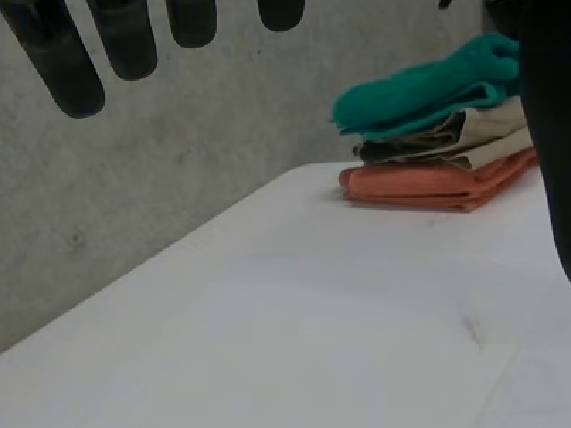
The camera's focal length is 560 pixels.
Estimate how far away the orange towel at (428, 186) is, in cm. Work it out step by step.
Real size ≈ 20.8 cm
Opposite edges: (345, 194), (517, 178)
Apparent size = √((517 − 345)² + (194 − 178)²) = 173 px
Depth = focal length × real size / apparent size = 560 × 20.8 / 173 = 67.3 cm
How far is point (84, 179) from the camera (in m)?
0.717
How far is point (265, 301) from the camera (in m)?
0.558
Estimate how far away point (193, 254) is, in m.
0.750
